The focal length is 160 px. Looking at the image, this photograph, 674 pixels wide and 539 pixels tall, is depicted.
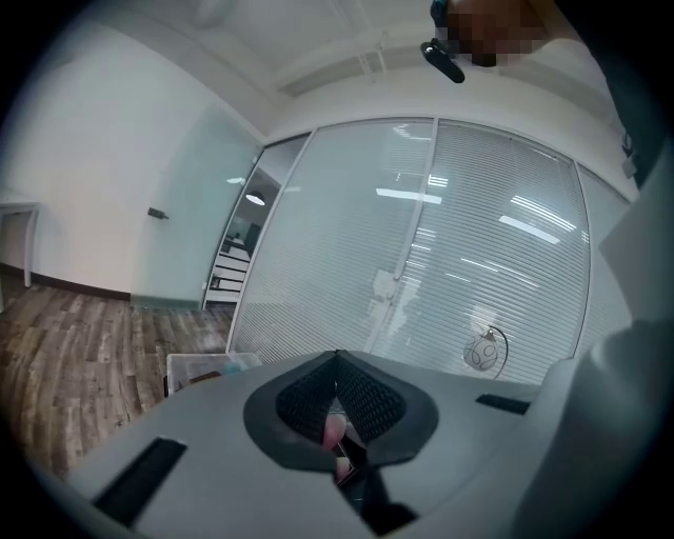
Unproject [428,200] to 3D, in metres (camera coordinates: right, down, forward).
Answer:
(0.482, -0.368, 0.739)

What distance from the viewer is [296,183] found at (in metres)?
1.197

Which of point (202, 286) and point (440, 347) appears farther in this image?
point (202, 286)

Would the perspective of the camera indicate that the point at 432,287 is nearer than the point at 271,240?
Yes

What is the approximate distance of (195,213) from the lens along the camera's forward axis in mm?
1356

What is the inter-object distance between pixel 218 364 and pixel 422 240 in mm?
1515

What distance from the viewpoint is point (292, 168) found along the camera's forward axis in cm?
126.4

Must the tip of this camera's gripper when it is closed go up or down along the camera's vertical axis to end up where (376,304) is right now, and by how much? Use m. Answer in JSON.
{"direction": "down", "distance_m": 0.122}

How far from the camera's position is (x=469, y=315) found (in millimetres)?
576

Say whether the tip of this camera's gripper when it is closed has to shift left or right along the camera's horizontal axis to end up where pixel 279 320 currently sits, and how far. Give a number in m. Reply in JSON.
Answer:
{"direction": "left", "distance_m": 0.402}

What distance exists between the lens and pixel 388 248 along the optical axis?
795 mm

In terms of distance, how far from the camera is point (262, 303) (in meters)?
1.130

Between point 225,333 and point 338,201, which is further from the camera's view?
point 225,333

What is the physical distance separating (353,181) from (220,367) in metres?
1.597

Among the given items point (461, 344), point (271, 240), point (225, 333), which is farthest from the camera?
point (225, 333)

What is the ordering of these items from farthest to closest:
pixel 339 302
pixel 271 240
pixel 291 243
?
pixel 271 240 → pixel 291 243 → pixel 339 302

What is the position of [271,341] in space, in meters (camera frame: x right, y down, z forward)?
(-0.472, 0.516, 1.038)

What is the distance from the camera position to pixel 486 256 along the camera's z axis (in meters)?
0.579

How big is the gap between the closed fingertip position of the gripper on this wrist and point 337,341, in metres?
0.796

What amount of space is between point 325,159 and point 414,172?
0.692 m

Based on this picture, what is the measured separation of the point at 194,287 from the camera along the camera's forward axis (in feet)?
5.193

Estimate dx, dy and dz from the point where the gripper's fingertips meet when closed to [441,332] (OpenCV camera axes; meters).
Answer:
(0.464, 0.229, 0.508)

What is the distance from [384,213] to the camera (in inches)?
32.78

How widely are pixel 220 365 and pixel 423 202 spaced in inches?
65.81

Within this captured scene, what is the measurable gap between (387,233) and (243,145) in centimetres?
206.9

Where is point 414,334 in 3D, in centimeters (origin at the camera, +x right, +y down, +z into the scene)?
(35.9, 30.1, 67.0)

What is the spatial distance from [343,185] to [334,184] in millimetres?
79
